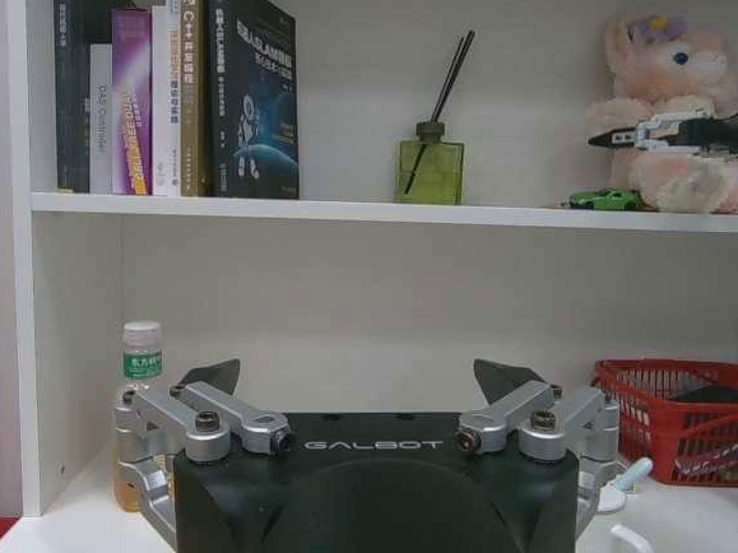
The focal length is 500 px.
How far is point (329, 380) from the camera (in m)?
0.773
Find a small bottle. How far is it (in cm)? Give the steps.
Pixel: (430, 163)
Edge pixels: (399, 161), (462, 164)
Apparent size = √((462 - 399)² + (164 - 161)²) = 63 px
Actual size ≈ 9.0 cm
Distance = focal length · actual size / apparent size = 500 · 9.0 / 63 = 71.4 cm
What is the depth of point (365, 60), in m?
0.722
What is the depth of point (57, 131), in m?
0.546
